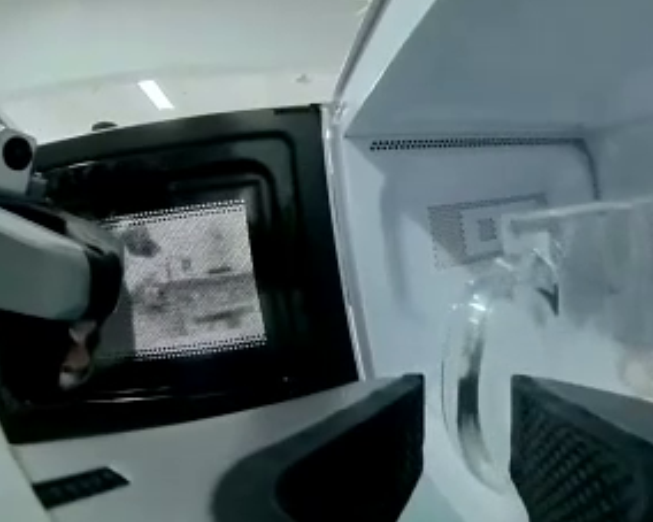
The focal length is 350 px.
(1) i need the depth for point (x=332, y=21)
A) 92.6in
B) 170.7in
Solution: A
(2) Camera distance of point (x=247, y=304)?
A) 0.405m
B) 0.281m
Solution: B
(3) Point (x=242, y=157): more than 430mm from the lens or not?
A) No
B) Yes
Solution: A
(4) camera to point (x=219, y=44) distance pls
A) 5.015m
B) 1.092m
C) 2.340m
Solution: C
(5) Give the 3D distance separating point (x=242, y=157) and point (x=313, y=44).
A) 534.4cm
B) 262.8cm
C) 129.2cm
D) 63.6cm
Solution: B
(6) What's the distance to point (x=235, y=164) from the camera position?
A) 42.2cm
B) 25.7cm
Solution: B
